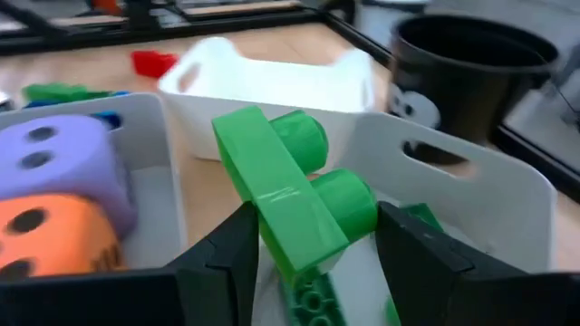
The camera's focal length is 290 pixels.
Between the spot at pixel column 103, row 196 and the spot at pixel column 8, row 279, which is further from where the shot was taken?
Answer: the spot at pixel column 103, row 196
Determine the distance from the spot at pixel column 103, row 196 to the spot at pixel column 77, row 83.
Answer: 32.4 cm
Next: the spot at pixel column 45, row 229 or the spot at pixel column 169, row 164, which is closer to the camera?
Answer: the spot at pixel column 45, row 229
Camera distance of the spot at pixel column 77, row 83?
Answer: 41.9 cm
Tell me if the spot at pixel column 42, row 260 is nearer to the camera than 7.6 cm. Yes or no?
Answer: no
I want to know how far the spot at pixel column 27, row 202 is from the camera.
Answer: 15.7 cm
